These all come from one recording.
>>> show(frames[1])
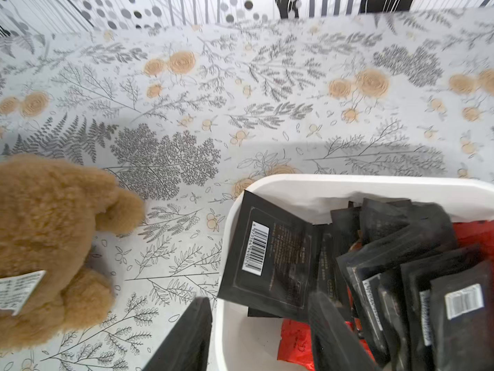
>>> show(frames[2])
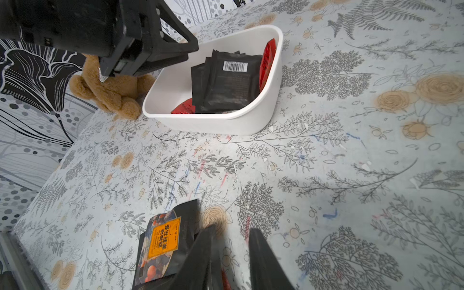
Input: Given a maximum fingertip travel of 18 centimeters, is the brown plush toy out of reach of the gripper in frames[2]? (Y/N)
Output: Y.
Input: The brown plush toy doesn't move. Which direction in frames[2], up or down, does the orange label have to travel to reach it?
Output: up
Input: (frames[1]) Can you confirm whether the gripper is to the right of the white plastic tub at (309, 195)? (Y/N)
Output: N.
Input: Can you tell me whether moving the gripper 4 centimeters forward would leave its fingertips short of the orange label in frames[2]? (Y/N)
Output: Y.
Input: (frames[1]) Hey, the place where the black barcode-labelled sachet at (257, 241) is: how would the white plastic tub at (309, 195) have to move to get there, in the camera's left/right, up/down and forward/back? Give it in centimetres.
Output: 4.9 left; 3.2 down; 3.4 back
